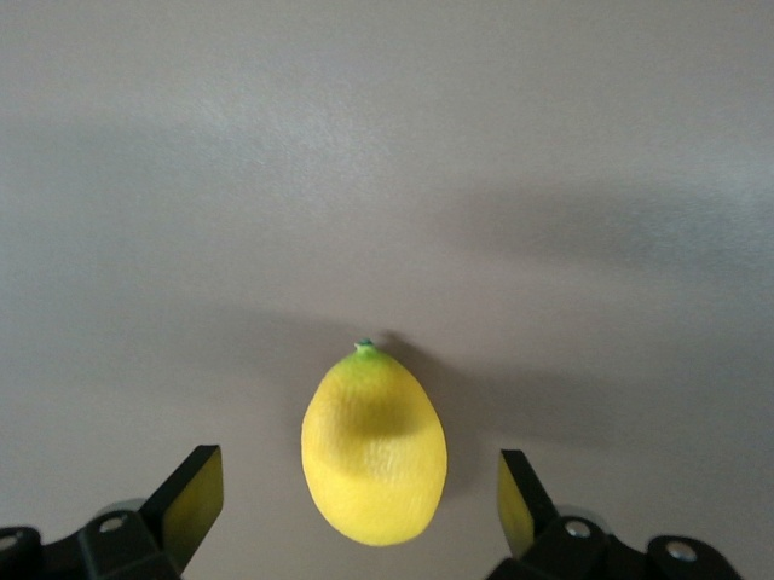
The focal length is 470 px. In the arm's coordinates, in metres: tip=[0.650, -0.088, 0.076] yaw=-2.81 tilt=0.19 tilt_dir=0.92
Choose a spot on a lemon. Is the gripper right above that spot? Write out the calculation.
Lemon: at (371, 434)
Spot straight below the gripper: (373, 441)
Offset right in the image ≈ 0.000 m
Offset up in the image ≈ 0.002 m
Image right, in the arm's axes = (cos(yaw), sin(yaw)) = (cos(-2.81), sin(-2.81)) = (-0.946, -0.326)
Image up, in the arm's axes = (-sin(yaw), cos(yaw)) = (0.326, -0.946)
Move = offset right × image right + offset up × image up = 0.000 × (-0.946, -0.326) + 0.002 × (0.326, -0.946) = (0.001, -0.002) m
New position = tip + move = (0.650, -0.088) + (0.001, -0.002) = (0.651, -0.090) m
Distance to move = √(0.001² + (-0.002)²) = 0.002 m
Lined up (within 0.02 m)? 0.002 < 0.02, so yes
